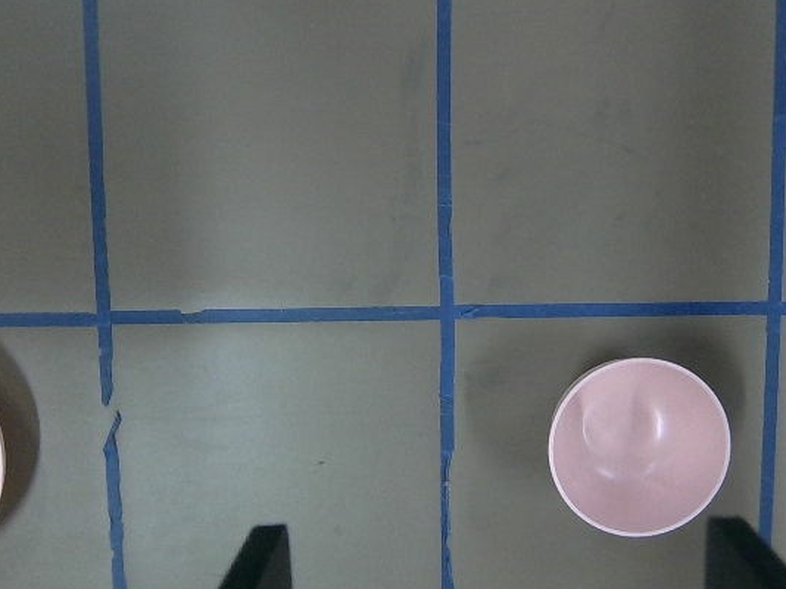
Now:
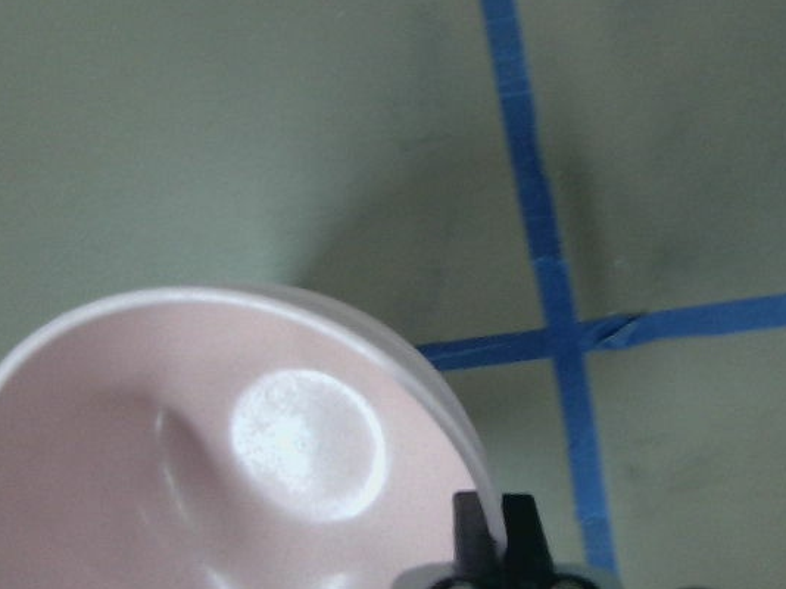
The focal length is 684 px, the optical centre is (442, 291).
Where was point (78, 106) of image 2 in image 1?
[240, 172]
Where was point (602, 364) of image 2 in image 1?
[463, 325]
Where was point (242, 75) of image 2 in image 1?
[325, 174]
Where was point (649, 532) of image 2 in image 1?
[473, 405]
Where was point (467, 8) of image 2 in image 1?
[429, 167]
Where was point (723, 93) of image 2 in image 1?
[524, 220]
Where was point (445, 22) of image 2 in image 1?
[419, 171]
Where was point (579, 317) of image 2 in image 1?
[456, 303]
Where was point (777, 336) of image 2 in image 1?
[535, 321]
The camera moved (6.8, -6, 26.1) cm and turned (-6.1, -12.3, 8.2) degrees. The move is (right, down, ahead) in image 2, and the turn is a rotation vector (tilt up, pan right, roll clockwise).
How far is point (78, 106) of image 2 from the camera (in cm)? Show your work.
In image 1: (240, 172)
Lens distortion: small
Corrected for the turn = (240, 172) rotated by (6.1, 12.3, -8.2) degrees = (370, 121)
Shift in x = 370 - 78 = 292 px
Pixels from centre = 370 - 442 = -72 px
Depth = (focal length * move right - pixels from centre * move ahead) / shift = (684 * 6.8 - (-72) * 26.1) / 292 = (4651.2 - (-1879.2)) / 292 = 6530.4 / 292 = 22.4 cm
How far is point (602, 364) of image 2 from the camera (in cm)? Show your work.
In image 1: (463, 325)
Lens distortion: small
Corrected for the turn = (463, 325) rotated by (6.1, 12.3, -8.2) degrees = (613, 238)
Shift in y = 238 - 364 = -126 px
Pixels from centre = 238 - 291 = -53 px
Depth = (focal length * move down - pixels from centre * move ahead) / shift = (684 * (-6) - (-53) * 26.1) / (-126) = (-4104 - (-1383.3)) / (-126) = -2720.7 / (-126) = 21.6 cm
